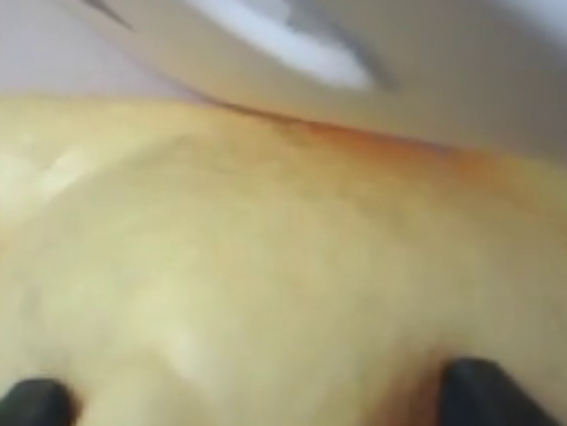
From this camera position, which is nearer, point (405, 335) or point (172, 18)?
point (172, 18)

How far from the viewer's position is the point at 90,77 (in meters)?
0.176

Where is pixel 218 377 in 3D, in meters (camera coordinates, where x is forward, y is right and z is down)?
(0.113, -0.007, 0.017)

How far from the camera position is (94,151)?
146 mm

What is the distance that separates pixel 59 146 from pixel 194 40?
0.150 feet

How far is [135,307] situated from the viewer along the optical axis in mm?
118

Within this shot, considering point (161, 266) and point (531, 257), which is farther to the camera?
point (531, 257)

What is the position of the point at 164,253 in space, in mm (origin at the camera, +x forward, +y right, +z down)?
(121, -14, 5)

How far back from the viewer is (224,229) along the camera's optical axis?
0.124 m

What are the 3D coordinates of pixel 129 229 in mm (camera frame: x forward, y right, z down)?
(126, -18, 2)

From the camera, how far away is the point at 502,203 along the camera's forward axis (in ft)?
0.488

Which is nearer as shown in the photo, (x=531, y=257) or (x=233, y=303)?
(x=233, y=303)

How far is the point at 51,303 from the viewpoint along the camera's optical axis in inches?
4.87

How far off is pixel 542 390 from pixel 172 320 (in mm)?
49

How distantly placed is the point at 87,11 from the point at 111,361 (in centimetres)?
6.2

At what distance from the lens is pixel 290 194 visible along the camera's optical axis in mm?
130

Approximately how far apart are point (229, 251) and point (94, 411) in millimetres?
23

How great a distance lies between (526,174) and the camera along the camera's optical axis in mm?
160

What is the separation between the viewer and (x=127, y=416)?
0.110 m

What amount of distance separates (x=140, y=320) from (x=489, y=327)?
43 mm
